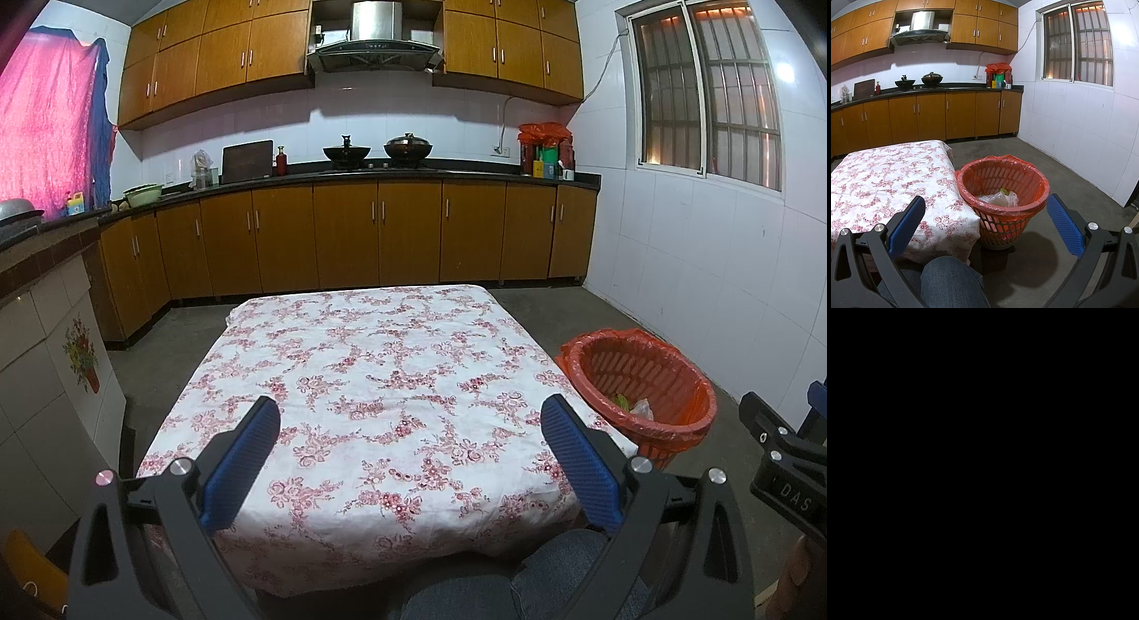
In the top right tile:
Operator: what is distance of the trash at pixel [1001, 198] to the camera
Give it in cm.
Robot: 40.1 cm or so.
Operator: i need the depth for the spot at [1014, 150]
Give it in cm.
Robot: Around 193.6 cm.
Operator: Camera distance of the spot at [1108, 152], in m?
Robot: Somewhere near 1.008 m.
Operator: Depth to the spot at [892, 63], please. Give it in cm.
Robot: Close to 164.0 cm.
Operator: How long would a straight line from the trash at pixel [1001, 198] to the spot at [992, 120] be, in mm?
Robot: About 1838 mm.
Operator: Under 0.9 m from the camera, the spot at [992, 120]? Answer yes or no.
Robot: No.
